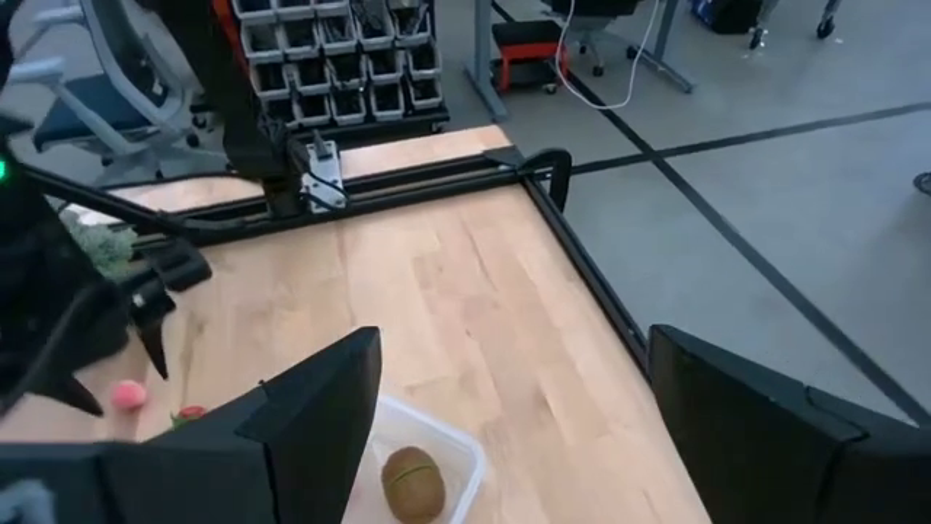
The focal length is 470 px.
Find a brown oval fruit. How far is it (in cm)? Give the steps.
Position in the image: (412, 479)
Endpoints: (386, 495), (441, 477)
Apparent span = √((441 - 386)² + (495 - 477)²) = 58 px
Actual span ≈ 5.1 cm
Depth = focal length × actual span / apparent span = 470 × 5.1 / 58 = 41.3 cm
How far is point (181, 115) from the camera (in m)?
1.98
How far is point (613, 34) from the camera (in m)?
3.21
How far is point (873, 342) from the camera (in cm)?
151.5
